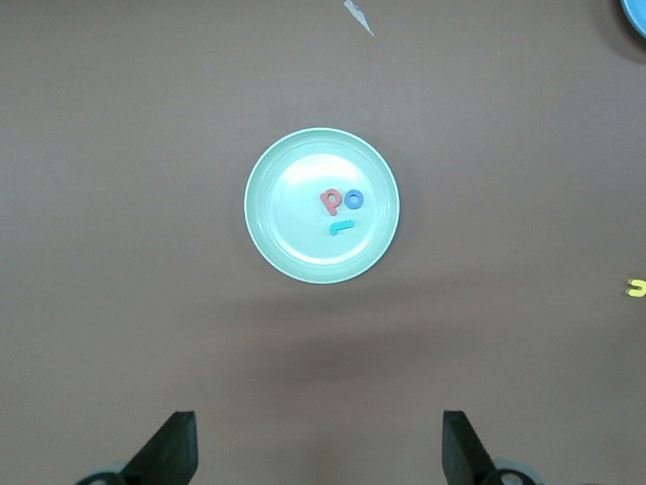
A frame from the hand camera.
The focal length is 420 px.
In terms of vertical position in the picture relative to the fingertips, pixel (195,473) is further down.
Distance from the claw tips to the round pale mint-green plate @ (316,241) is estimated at 15.8 inches.
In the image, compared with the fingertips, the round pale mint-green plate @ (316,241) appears higher.
